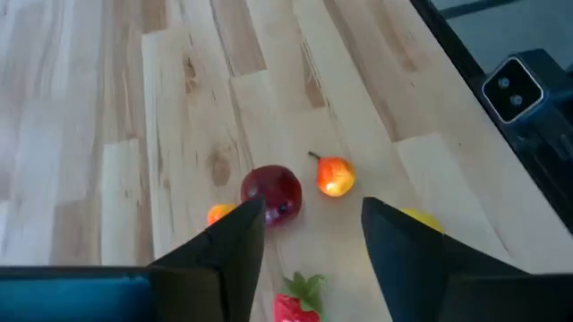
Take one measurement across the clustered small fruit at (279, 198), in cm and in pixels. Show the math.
Physical span ≈ 4.7 cm
Edges: (251, 171), (296, 215)
Span in pixels = √((296 − 251)² + (215 − 171)²) = 63 px
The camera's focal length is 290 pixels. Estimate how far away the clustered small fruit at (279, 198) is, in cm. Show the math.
Depth = focal length × physical span ÷ span in pixels = 290 × 4.7 ÷ 63 = 21.6 cm
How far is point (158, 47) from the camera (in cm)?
33.5
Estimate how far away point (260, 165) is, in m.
0.261
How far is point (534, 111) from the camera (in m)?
0.223
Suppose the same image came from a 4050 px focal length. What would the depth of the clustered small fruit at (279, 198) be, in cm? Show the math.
Depth = focal length × physical span ÷ span in pixels = 4050 × 4.7 ÷ 63 = 302.1 cm
